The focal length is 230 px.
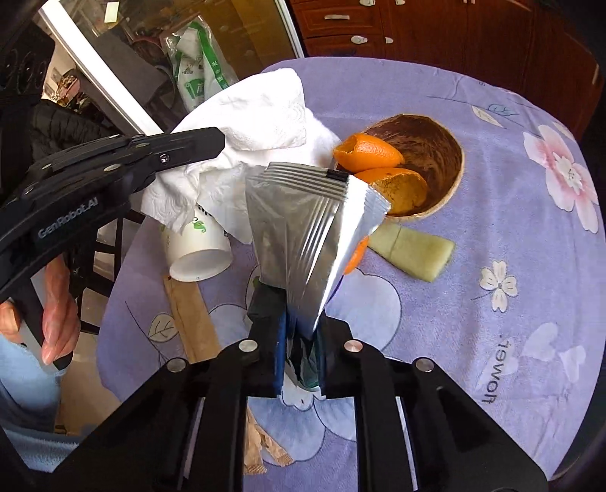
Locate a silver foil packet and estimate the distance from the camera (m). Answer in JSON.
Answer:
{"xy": [307, 227], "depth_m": 0.091}

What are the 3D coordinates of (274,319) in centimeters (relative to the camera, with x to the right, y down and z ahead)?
(-1.0, 3.2, 9.4)

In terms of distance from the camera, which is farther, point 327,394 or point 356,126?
point 356,126

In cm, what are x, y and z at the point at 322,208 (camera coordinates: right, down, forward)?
(0.9, -1.3, 8.8)

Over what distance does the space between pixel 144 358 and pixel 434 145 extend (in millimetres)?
339

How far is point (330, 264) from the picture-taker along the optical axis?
0.289 ft

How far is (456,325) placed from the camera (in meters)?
0.13

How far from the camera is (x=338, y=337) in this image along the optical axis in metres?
0.09

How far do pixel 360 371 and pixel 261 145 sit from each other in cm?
11.6

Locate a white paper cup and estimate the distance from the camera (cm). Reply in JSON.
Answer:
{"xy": [199, 250], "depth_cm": 15.0}

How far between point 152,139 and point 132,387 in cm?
25.3

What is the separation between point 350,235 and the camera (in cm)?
8.8

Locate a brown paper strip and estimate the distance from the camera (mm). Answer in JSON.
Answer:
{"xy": [191, 318], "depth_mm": 178}

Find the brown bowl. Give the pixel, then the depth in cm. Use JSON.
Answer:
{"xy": [428, 148], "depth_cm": 16.2}

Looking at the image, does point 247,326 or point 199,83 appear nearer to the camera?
point 247,326

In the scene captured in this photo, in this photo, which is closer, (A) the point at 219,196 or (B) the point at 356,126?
(A) the point at 219,196

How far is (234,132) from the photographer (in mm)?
114

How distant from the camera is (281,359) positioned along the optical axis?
0.246 ft

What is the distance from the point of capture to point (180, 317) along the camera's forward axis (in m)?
0.18

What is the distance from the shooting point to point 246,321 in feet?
0.56
